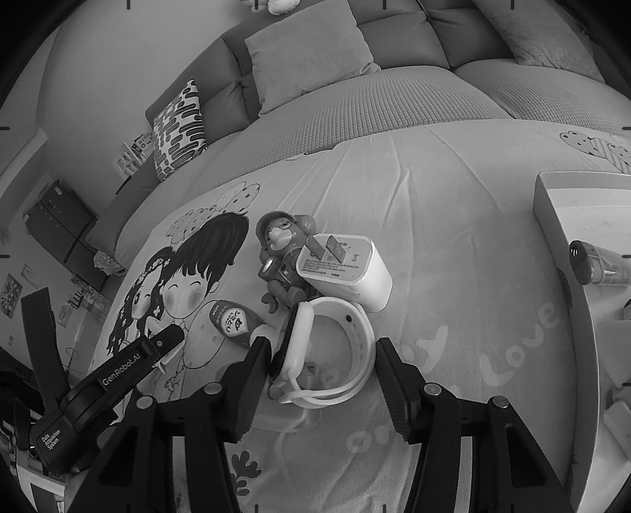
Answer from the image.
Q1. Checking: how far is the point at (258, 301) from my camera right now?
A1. 18.0 centimeters

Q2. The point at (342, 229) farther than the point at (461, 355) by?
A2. 8.1 centimeters

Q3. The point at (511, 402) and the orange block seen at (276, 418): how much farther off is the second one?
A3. 3.3 centimeters

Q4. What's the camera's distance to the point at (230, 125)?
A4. 84.2 centimeters

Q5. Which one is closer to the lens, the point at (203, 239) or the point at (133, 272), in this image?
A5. The point at (203, 239)

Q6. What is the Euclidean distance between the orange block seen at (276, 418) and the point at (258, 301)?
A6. 9.3 centimeters

